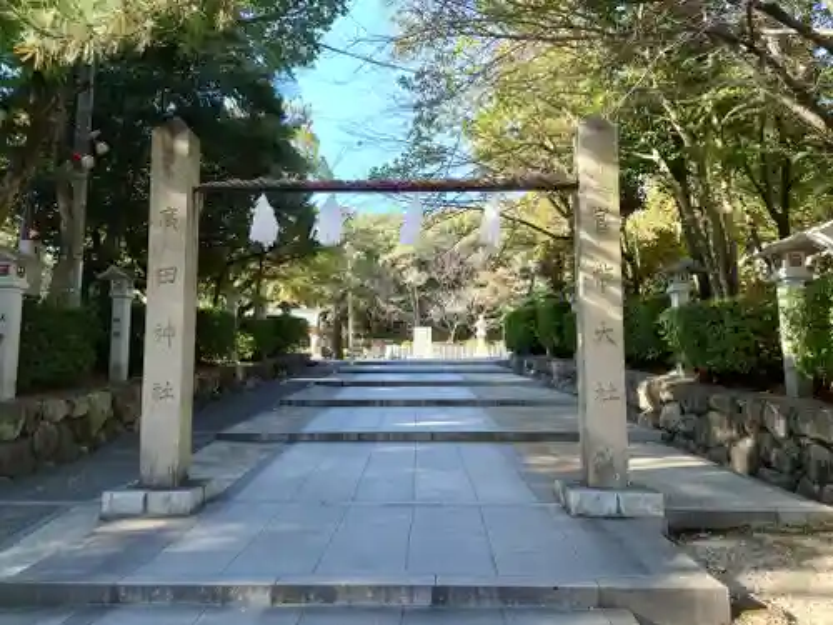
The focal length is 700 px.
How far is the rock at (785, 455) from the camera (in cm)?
625.4
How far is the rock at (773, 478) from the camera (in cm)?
637.5
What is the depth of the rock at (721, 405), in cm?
760.2
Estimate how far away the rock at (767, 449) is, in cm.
664.8
